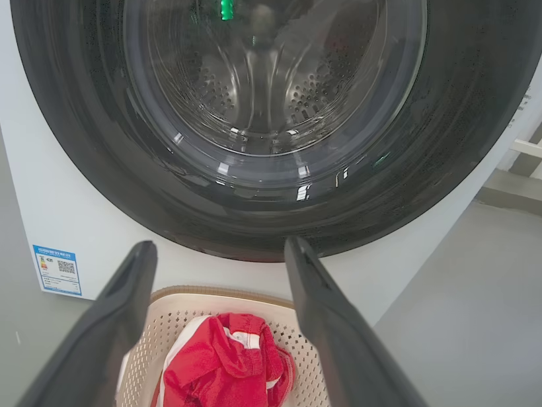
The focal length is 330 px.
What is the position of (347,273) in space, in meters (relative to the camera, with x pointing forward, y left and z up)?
(0.495, -0.111, -0.103)

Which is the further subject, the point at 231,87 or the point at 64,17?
the point at 231,87

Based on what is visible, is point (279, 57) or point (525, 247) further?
point (525, 247)

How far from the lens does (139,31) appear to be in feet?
1.004

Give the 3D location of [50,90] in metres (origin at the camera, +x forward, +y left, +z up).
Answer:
(0.291, 0.220, 0.113)

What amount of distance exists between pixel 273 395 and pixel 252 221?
252 millimetres

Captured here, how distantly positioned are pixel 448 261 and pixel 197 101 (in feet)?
2.855

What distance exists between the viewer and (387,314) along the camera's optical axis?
0.724 metres

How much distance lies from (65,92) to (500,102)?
41.8 centimetres

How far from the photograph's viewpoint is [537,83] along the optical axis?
339 mm

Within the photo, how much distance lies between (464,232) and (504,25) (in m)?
0.963

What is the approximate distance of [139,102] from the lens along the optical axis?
0.337 m

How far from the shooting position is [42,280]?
0.504m

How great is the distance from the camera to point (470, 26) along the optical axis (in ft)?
0.927

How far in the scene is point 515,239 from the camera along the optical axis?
3.773 ft

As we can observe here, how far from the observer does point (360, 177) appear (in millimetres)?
376

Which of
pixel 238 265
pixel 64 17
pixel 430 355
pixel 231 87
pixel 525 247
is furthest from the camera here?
pixel 525 247

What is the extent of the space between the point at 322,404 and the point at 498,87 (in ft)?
1.394

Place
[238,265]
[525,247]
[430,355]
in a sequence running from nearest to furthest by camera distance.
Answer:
[238,265], [430,355], [525,247]

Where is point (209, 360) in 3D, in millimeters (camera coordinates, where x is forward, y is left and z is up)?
(407, 79, -200)

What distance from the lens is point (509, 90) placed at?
0.304m

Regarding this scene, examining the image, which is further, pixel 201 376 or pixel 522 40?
pixel 201 376

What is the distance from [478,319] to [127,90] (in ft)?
2.870
